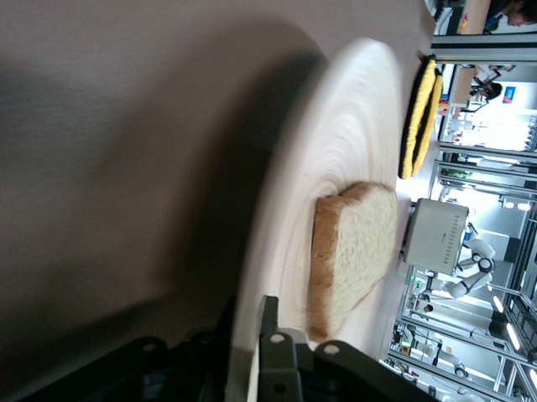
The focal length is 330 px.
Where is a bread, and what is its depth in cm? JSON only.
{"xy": [355, 224], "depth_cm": 25.6}
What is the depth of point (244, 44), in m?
0.148
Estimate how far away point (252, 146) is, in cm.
17.3
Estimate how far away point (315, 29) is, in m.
0.208
